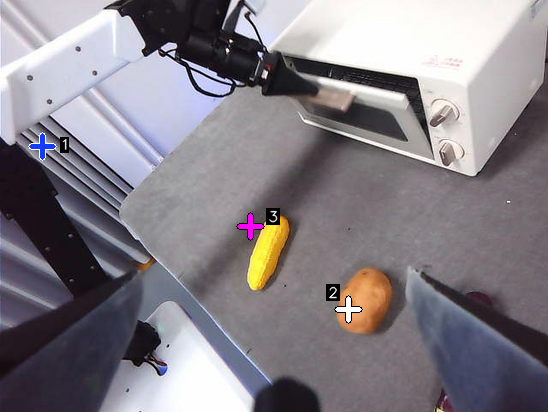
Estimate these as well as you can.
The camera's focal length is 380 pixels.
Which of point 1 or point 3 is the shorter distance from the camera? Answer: Point 3, I think.
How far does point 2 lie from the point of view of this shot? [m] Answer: Somewhere near 0.50 m.
